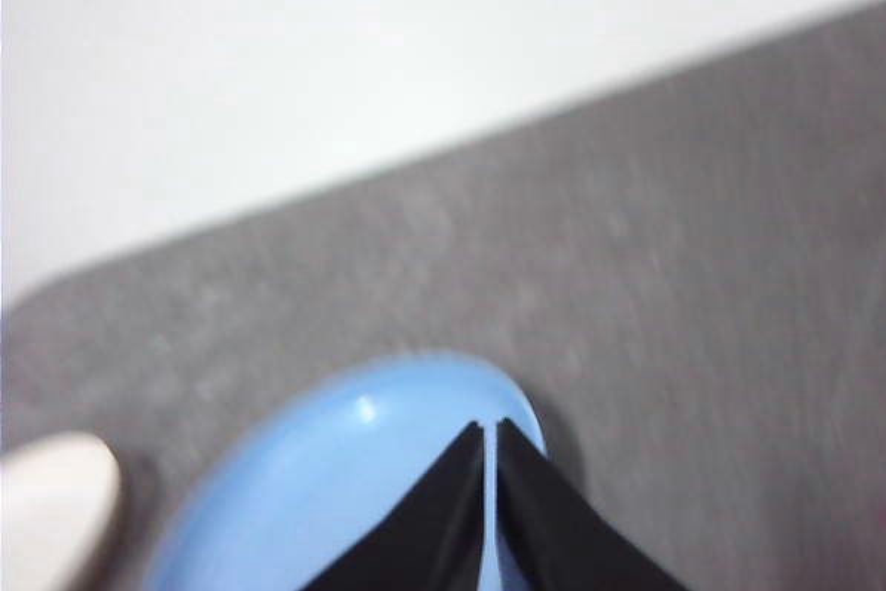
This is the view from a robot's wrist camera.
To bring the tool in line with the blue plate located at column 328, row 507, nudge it left.
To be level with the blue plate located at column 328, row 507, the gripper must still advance 17.2 cm.
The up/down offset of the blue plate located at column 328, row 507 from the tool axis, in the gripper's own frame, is 15.8 cm down.
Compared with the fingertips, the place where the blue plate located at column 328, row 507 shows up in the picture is lower.
